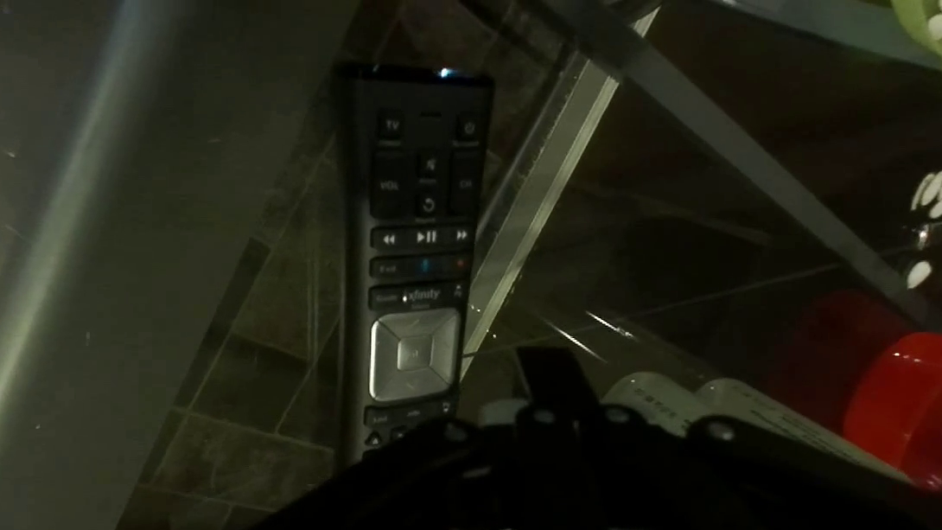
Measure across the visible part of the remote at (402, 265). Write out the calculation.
Real size ≈ 4.3 cm
Edge pixels: (344, 265), (471, 265)
Apparent size = 471 - 344 = 127 px
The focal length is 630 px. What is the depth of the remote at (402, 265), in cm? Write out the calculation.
Distance from the camera = focal length · real size / apparent size = 630 · 4.3 / 127 = 21.3 cm
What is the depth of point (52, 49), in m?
0.17
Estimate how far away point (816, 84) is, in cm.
31.4
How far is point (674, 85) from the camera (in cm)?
28.2
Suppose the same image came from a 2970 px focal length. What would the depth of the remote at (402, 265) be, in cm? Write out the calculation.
Distance from the camera = focal length · real size / apparent size = 2970 · 4.3 / 127 = 100.6 cm
